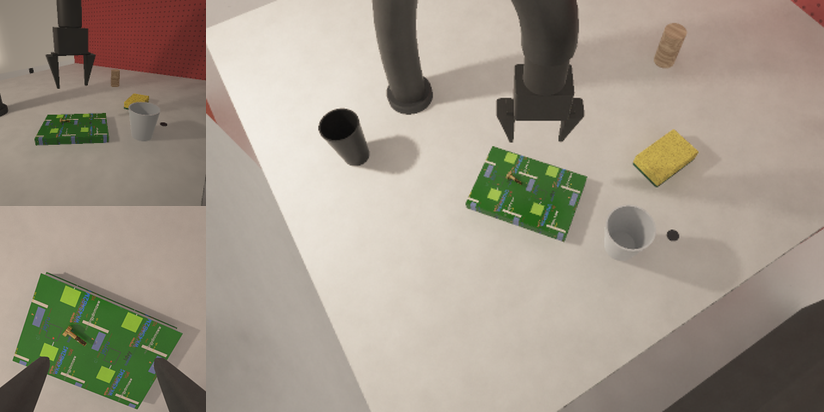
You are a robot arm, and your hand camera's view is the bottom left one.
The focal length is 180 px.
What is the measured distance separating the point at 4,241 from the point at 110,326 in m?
0.17

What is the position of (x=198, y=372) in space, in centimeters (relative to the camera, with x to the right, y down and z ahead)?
(13.5, 8.9, 26.1)

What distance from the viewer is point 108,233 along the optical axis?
0.709 feet

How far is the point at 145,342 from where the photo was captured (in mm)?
230

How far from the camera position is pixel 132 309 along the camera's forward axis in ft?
0.78

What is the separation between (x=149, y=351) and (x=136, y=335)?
0.094 feet

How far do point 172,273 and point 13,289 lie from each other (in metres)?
0.20

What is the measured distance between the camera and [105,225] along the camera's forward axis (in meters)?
0.21

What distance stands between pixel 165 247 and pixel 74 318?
13.9 centimetres

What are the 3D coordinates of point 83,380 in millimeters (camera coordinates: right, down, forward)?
(-27, 97, 248)

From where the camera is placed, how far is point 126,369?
0.790 feet

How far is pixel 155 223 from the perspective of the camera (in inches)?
8.33

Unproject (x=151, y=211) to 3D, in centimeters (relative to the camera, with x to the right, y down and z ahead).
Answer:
(5.6, -11.0, 20.9)

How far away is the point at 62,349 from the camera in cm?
23.6

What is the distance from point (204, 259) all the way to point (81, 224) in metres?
0.15

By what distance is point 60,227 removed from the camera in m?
0.22

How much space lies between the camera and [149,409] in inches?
11.04
